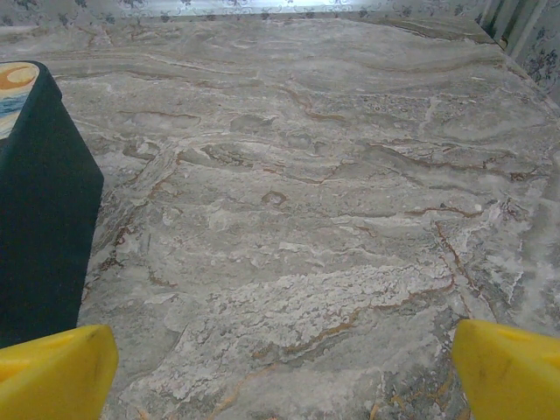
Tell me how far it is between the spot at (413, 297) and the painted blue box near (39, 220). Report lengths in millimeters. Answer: 174
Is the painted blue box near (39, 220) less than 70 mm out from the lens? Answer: Nope.
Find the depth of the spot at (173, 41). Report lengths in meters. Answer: 0.346
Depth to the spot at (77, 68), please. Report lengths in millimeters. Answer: 313
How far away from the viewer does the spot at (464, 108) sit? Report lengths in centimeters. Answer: 27.1
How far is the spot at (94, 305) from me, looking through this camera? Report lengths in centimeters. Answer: 16.8
